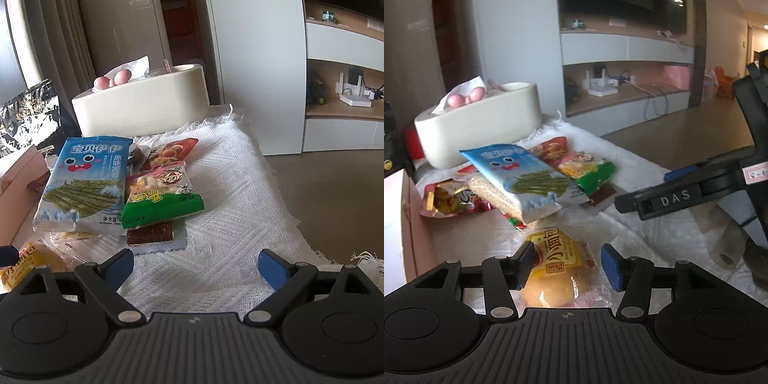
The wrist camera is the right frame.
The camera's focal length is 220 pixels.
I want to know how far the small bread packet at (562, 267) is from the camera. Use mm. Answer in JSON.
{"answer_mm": 129}
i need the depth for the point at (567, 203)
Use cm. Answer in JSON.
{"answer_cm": 22.3}
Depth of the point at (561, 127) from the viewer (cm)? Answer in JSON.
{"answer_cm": 42.1}
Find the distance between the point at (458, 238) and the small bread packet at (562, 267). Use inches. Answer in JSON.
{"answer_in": 5.8}
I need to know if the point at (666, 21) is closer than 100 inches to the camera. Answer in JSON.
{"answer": true}
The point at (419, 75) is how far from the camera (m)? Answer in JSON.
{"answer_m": 0.594}
